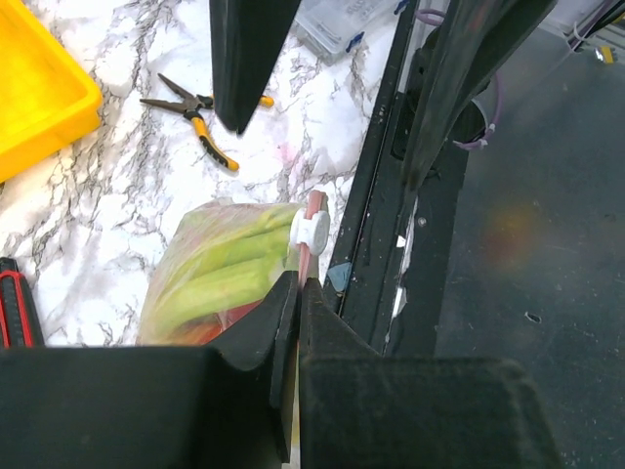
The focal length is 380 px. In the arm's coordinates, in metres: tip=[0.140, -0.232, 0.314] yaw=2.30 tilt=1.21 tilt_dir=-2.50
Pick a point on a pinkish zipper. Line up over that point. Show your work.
Pinkish zipper: at (307, 262)
Going straight down, the gripper lands at: (254, 341)
Error right in the picture ≈ 0.001 m
Error up in the picture ≈ 0.007 m
Picture right, in the arm's axes = (cos(yaw), sin(yaw)) = (cos(2.30), sin(2.30)) = (-0.666, 0.746)
Picture up, in the arm's axes = (-sin(yaw), cos(yaw)) = (-0.746, -0.666)
Move = error right · picture right + error up · picture up = 0.001 · (-0.666, 0.746) + 0.007 · (-0.746, -0.666) = (-0.006, -0.004) m
Goal = tip + move = (0.140, -0.232) + (-0.006, -0.004) = (0.134, -0.236) m
Distance to move = √((-0.006)² + (-0.004)²) = 0.007 m
Lined up already (within 0.02 m)? 0.007 < 0.02, so yes
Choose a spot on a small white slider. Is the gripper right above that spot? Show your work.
Small white slider: at (311, 230)
Going straight down, the gripper lands at: (254, 341)
Error right in the picture ≈ 0.002 m
Error up in the picture ≈ 0.019 m
Picture right, in the arm's axes = (cos(yaw), sin(yaw)) = (cos(2.30), sin(2.30)) = (-0.666, 0.746)
Picture up, in the arm's axes = (-sin(yaw), cos(yaw)) = (-0.746, -0.666)
Move = error right · picture right + error up · picture up = 0.002 · (-0.666, 0.746) + 0.019 · (-0.746, -0.666) = (-0.016, -0.011) m
Goal = tip + move = (0.140, -0.232) + (-0.016, -0.011) = (0.124, -0.243) m
Distance to move = √((-0.016)² + (-0.011)²) = 0.019 m
Lined up (within 0.02 m)? 0.019 < 0.02, so yes
